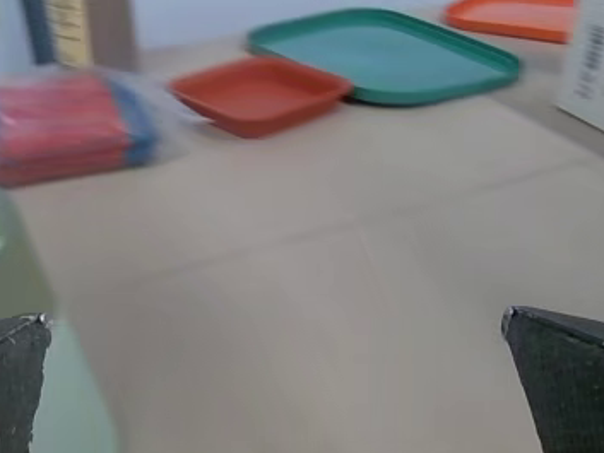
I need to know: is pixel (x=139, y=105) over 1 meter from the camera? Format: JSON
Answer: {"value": false}
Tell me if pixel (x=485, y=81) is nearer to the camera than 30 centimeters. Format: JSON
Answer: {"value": false}
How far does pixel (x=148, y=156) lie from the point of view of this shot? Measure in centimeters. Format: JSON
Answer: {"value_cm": 45.4}
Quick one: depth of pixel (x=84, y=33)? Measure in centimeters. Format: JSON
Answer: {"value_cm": 55.8}
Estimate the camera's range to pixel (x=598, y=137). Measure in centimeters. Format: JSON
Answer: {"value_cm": 50.2}
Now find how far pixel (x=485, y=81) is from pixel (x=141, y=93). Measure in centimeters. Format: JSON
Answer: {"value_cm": 27.8}
